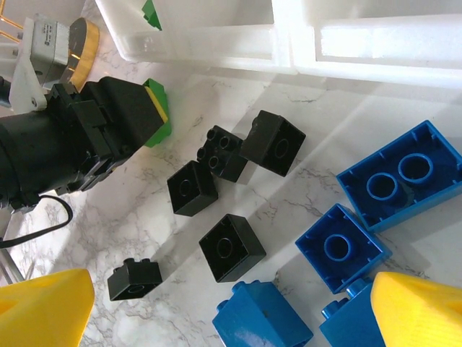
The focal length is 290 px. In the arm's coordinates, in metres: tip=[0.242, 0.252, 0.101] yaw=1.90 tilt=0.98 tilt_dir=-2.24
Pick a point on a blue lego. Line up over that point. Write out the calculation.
Blue lego: at (257, 318)
Going straight down, the gripper lands at: (332, 282)
Gap right in the picture: about -0.029 m
Gap up in the picture: about -0.017 m
Picture right, in the arm's axes = (cos(yaw), sin(yaw)) = (cos(1.90), sin(1.90)) = (-0.323, 0.946)
Picture up, in the arm's axes = (-sin(yaw), cos(yaw)) = (-0.946, -0.323)
Move = gap right * picture right + gap up * picture up = -0.029 * (-0.323, 0.946) + (-0.017) * (-0.946, -0.323) = (0.025, -0.022) m
Target = tip + move = (0.242, 0.252) + (0.025, -0.022) = (0.267, 0.230) m
Length of the move = sqrt(0.025^2 + (-0.022)^2) = 0.033 m
Already lined up (within 0.02 m)? 0.033 >= 0.02, so no
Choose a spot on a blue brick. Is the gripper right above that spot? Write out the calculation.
Blue brick: at (337, 246)
Going straight down, the gripper lands at: (332, 282)
Gap right in the picture: about 0.012 m
Gap up in the picture: about 0.018 m
Picture right, in the arm's axes = (cos(yaw), sin(yaw)) = (cos(1.90), sin(1.90)) = (-0.323, 0.946)
Picture up, in the arm's axes = (-sin(yaw), cos(yaw)) = (-0.946, -0.323)
Move = gap right * picture right + gap up * picture up = 0.012 * (-0.323, 0.946) + 0.018 * (-0.946, -0.323) = (-0.021, 0.006) m
Target = tip + move = (0.242, 0.252) + (-0.021, 0.006) = (0.221, 0.258) m
Length of the move = sqrt((-0.021)^2 + 0.006^2) = 0.022 m
Lined up (within 0.02 m)? 0.022 >= 0.02, so no
